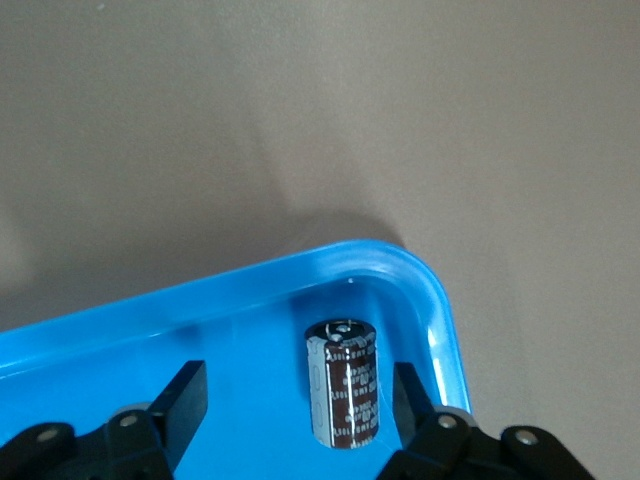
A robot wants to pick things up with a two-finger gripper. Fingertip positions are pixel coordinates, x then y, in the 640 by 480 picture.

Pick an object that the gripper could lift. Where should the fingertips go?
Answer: [[290, 361], [387, 363]]

